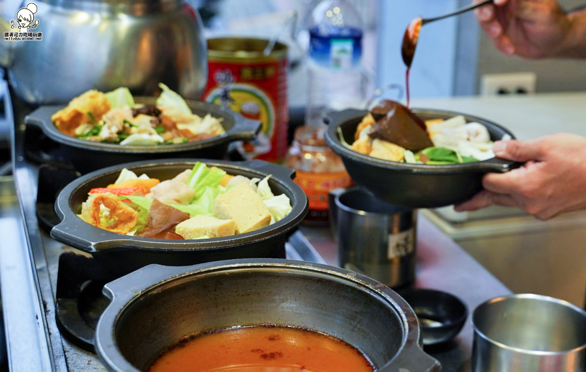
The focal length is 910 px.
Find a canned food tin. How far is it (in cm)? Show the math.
Pixel: (251, 89)
Opposite edges: (229, 37), (281, 158)
Size in the image = √((281 - 229)² + (158 - 37)²) = 132 px
Real size ≈ 17.4 cm
Distance = focal length × real size / size in the image = 910 × 17.4 / 132 = 120.0 cm
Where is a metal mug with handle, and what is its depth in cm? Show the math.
Pixel: (374, 237)
Opposite edges: (335, 190), (412, 281)
Size in the image = √((412 - 335)² + (281 - 190)²) = 119 px
Real size ≈ 12.8 cm
Distance = focal length × real size / size in the image = 910 × 12.8 / 119 = 97.9 cm
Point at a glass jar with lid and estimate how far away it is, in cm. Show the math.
Pixel: (315, 171)
Opposite edges: (307, 126), (326, 224)
Size in the image = √((326 - 307)² + (224 - 126)²) = 100 px
Real size ≈ 12.1 cm
Distance = focal length × real size / size in the image = 910 × 12.1 / 100 = 110.1 cm
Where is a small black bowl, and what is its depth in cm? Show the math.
Pixel: (437, 314)
Opposite edges: (409, 290), (458, 333)
Size in the image = √((458 - 409)² + (333 - 290)²) = 65 px
Real size ≈ 6.7 cm
Distance = focal length × real size / size in the image = 910 × 6.7 / 65 = 93.8 cm
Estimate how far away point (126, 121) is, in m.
0.968
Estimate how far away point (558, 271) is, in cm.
129.1
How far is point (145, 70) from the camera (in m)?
1.049
